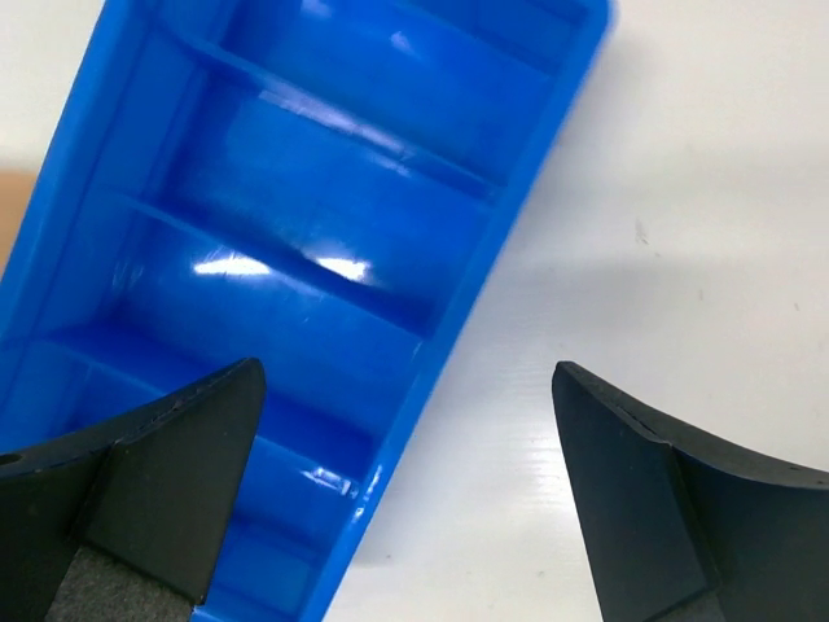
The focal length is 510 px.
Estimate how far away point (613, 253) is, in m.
0.31
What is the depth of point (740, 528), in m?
0.06
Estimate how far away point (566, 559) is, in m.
0.33
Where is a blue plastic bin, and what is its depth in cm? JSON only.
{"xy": [286, 182], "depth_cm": 30.0}
